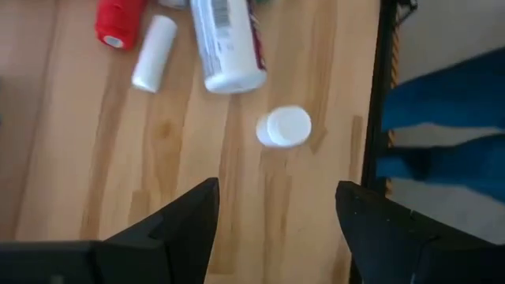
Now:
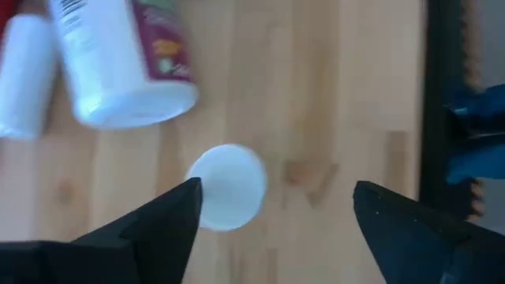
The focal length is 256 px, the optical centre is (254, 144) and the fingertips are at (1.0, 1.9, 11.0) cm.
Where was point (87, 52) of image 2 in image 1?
[231, 51]
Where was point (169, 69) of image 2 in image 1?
[263, 64]
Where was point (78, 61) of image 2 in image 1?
[221, 54]
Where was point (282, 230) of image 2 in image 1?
[295, 165]
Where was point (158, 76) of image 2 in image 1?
[261, 67]
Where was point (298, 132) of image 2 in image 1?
[308, 109]
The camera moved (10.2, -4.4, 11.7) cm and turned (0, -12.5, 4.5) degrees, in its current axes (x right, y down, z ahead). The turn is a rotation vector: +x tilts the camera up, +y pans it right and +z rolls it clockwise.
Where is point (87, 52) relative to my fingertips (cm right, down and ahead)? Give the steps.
In image 1: (231, 51)
Lens distortion: small
Without the rotation = (231, 51) rotated by (0, 12.5, -4.5) degrees = (280, 51)
Parallax in x = 280 - 87 = 193 px
Pixels from centre = 280 - 254 = 26 px
Depth = (focal length × move right - pixels from centre × move ahead) / parallax = (256 × 10.2 - 26 × 11.7) / 193 = (2611.2 - 304.2) / 193 = 2307 / 193 = 12.0 cm
Right of the camera = (x - centre x) × depth / focal length = (87 - 254) × 12.0 / 256 = -7.8 cm
Down from the camera = (y - centre y) × depth / focal length = (52 - 144) × 12.0 / 256 = -4.3 cm
From the fingertips = (right, down, depth) - fingertips = (-7.8, -4.3, 12.0) - (1.0, 1.9, 11.0) = (-8.8, -6.2, 1.0) cm
Would closing now pinch that exact spot? no
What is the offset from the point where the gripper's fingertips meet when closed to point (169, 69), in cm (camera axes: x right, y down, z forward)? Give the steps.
In image 1: (263, 64)
Lens distortion: small
Without the rotation = (263, 64) rotated by (0, 12.5, -4.5) degrees = (314, 59)
Parallax in x = 314 - 169 = 145 px
Pixels from centre = 314 - 254 = 60 px
Depth = (focal length × move right - pixels from centre × move ahead) / parallax = (256 × 10.2 - 60 × 11.7) / 145 = (2611.2 - 702) / 145 = 1909.2 / 145 = 13.2 cm
Right of the camera = (x - centre x) × depth / focal length = (169 - 254) × 13.2 / 256 = -4.4 cm
Down from the camera = (y - centre y) × depth / focal length = (69 - 144) × 13.2 / 256 = -3.9 cm
From the fingertips = (right, down, depth) - fingertips = (-4.4, -3.9, 13.2) - (1.0, 1.9, 11.0) = (-5.4, -5.8, 2.2) cm
Would closing now pinch that exact spot? no
